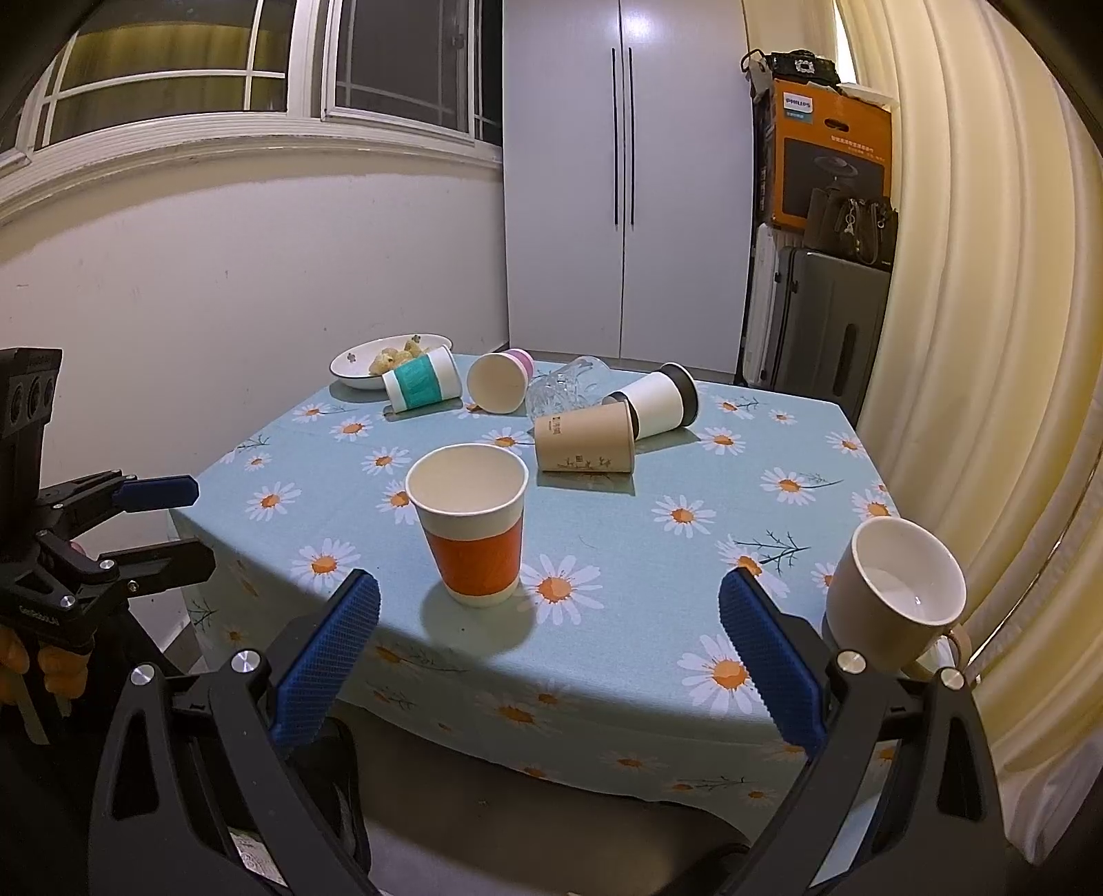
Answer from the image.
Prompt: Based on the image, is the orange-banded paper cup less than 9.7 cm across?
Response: Yep

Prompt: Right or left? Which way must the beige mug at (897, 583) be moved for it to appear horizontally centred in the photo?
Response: Left

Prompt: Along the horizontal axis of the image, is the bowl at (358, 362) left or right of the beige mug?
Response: Left

